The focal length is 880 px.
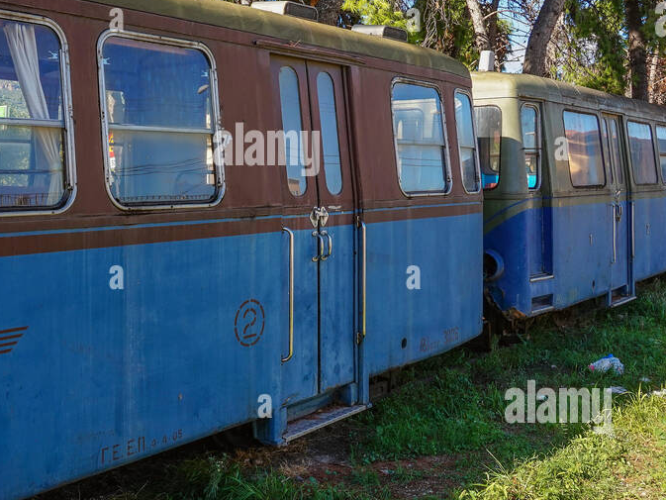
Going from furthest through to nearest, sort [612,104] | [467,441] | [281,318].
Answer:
[612,104]
[467,441]
[281,318]

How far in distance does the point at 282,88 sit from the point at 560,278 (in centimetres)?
547

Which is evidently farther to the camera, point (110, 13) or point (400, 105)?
point (400, 105)

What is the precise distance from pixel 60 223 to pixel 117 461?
1.35 meters

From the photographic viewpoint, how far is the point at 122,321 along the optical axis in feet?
15.6

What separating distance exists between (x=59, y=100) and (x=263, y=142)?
172 cm

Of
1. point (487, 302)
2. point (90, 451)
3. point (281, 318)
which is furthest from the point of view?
point (487, 302)

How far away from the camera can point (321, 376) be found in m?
6.39

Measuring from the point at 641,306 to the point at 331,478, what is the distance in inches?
317

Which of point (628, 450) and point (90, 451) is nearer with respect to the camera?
point (90, 451)

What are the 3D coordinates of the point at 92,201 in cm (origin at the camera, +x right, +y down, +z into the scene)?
(-126, -25, 454)

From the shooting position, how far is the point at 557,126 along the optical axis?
10609 mm

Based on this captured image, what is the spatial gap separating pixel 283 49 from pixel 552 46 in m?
13.0

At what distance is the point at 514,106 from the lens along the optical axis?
9900 millimetres

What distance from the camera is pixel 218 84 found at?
17.9ft

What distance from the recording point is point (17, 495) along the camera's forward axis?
420 cm

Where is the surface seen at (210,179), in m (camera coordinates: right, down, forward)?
(-0.77, -0.44, 5.42)

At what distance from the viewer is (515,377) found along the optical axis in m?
9.26

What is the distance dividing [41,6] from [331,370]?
11.0 ft

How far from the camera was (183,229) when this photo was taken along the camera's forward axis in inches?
203

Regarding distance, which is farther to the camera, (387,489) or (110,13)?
(387,489)

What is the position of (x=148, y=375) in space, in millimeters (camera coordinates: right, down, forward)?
(-1032, 701, 4909)

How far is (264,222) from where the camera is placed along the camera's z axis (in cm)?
579
